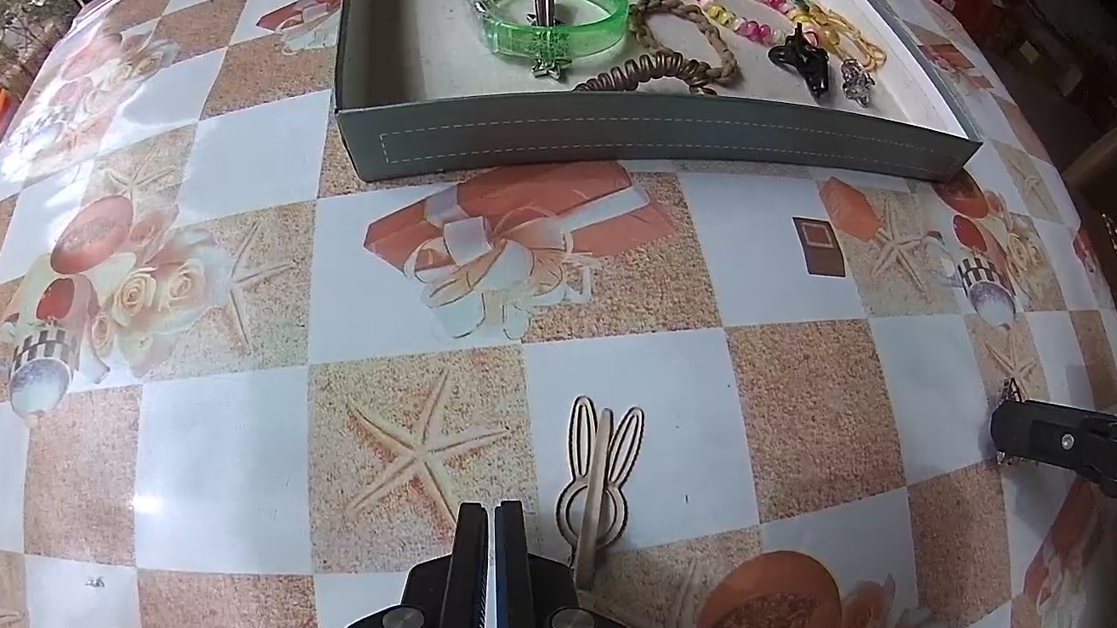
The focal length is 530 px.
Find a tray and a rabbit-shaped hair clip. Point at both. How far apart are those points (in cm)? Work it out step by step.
Tray: pixel (397, 14), depth: about 20.3 cm
Rabbit-shaped hair clip: pixel (600, 452), depth: about 14.7 cm
Difference across the image: about 21.1 cm
Depth difference = 20.3 - 14.7 = 5.6 cm
Distance = sqrt(difference across the image^2 + depth difference^2) = sqrt(21.1^2 + 5.6^2) = 21.8 cm
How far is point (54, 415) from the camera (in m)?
0.15
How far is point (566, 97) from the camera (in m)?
0.14
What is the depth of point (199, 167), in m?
0.18
